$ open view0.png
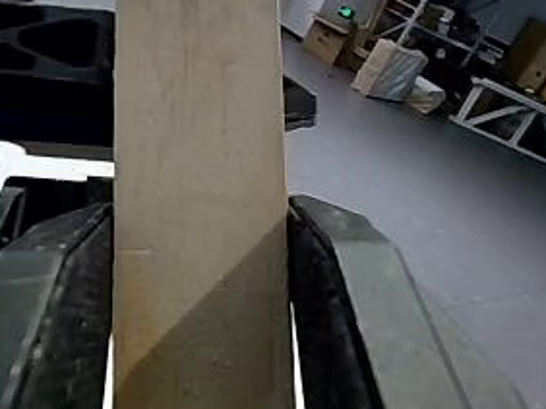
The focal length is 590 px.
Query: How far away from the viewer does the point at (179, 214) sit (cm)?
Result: 9.6
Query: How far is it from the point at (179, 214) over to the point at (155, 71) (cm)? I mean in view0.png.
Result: 2.6
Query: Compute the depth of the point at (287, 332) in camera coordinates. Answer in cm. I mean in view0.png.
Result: 9.5
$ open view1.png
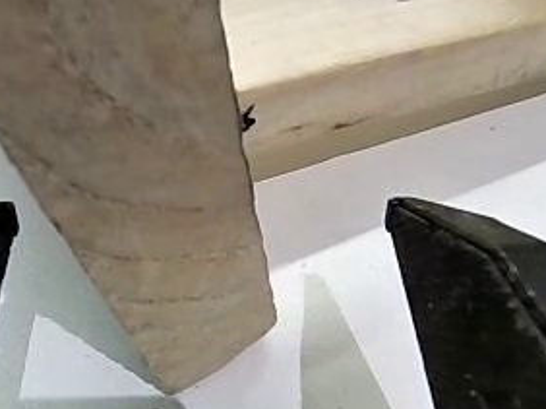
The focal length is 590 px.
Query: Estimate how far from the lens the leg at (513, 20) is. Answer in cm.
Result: 14.4
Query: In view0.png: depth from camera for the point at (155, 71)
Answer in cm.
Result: 10.1
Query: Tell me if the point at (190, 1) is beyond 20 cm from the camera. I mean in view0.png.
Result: no
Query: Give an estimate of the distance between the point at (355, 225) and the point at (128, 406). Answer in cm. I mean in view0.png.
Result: 4.4
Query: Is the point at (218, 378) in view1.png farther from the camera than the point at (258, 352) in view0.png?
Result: yes
